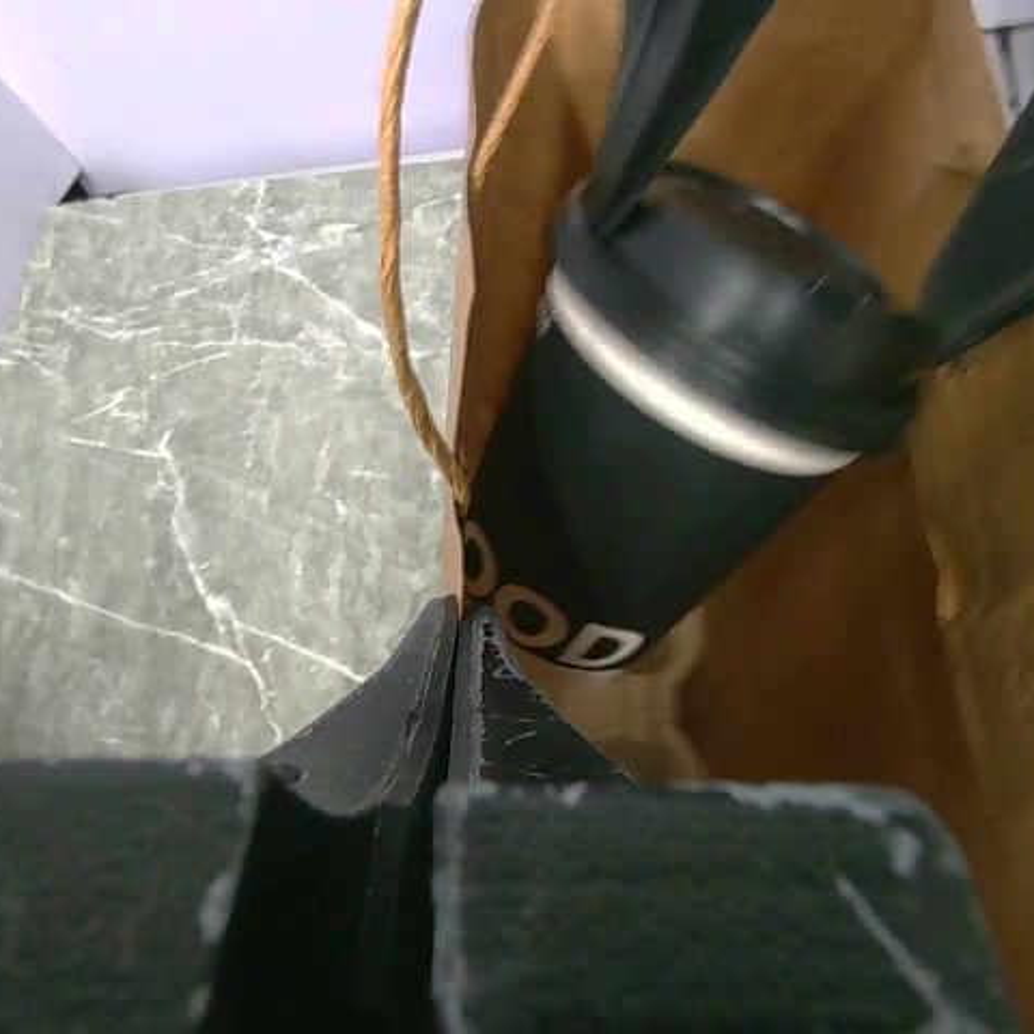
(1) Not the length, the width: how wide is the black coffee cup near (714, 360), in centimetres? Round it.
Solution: Approximately 7 centimetres
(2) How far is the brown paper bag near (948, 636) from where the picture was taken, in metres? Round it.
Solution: Approximately 0.20 metres
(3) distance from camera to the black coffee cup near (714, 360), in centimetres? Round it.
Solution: Approximately 15 centimetres
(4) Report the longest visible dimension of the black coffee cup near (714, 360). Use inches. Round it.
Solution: Approximately 5 inches
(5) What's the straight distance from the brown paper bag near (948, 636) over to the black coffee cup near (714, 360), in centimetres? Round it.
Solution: Approximately 10 centimetres
